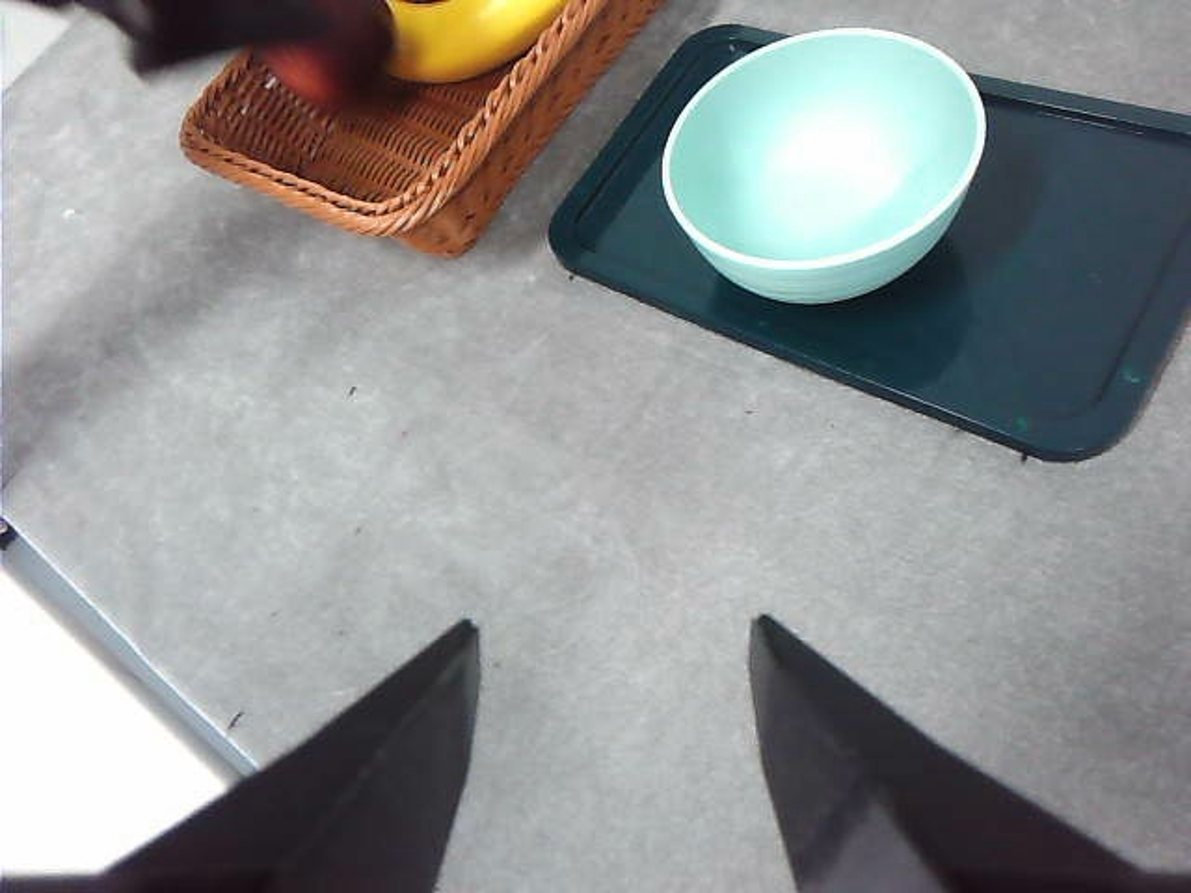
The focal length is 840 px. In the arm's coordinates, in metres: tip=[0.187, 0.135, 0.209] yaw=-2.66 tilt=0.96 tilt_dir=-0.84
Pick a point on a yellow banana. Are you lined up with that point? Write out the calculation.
Yellow banana: pixel (449, 41)
Where the gripper would land if lowered straight down: (796, 818)
Gap right in the picture ≈ -0.131 m
Gap up in the picture ≈ 0.373 m
Picture right, in the arm's axes = (cos(yaw), sin(yaw)) = (cos(-2.66), sin(-2.66)) = (-0.886, -0.463)
Picture up, in the arm's axes = (-sin(yaw), cos(yaw)) = (0.463, -0.886)
Move = gap right × picture right + gap up × picture up = -0.131 × (-0.886, -0.463) + 0.373 × (0.463, -0.886) = (0.289, -0.270) m
Target = tip + move = (0.187, 0.135) + (0.289, -0.270) = (0.476, -0.135) m
Length of the move = √(0.289² + (-0.270)²) = 0.396 m
Lined up (within 0.02 m)? 0.396 ≥ 0.02, so no
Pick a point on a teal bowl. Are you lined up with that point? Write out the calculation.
Teal bowl: pixel (821, 162)
Where the gripper would land if lowered straight down: (796, 818)
Gap right in the picture ≈ 0.043 m
Gap up in the picture ≈ 0.264 m
Picture right, in the arm's axes = (cos(yaw), sin(yaw)) = (cos(-2.66), sin(-2.66)) = (-0.886, -0.463)
Picture up, in the arm's axes = (-sin(yaw), cos(yaw)) = (0.463, -0.886)
Move = gap right × picture right + gap up × picture up = 0.043 × (-0.886, -0.463) + 0.264 × (0.463, -0.886) = (0.084, -0.254) m
Target = tip + move = (0.187, 0.135) + (0.084, -0.254) = (0.271, -0.119) m
Length of the move = √(0.084² + (-0.254)²) = 0.268 m
Lined up (within 0.02 m)? 0.268 ≥ 0.02, so no
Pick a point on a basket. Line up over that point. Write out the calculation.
Basket: pixel (395, 168)
Where the gripper would land if lowered straight down: (796, 818)
Gap right in the picture ≈ -0.180 m
Gap up in the picture ≈ 0.336 m
Picture right, in the arm's axes = (cos(yaw), sin(yaw)) = (cos(-2.66), sin(-2.66)) = (-0.886, -0.463)
Picture up, in the arm's axes = (-sin(yaw), cos(yaw)) = (0.463, -0.886)
Move = gap right × picture right + gap up × picture up = -0.180 × (-0.886, -0.463) + 0.336 × (0.463, -0.886) = (0.315, -0.214) m
Target = tip + move = (0.187, 0.135) + (0.315, -0.214) = (0.502, -0.079) m
Length of the move = √(0.315² + (-0.214)²) = 0.381 m
Lined up already (within 0.02 m)? 0.381 ≥ 0.02, so no
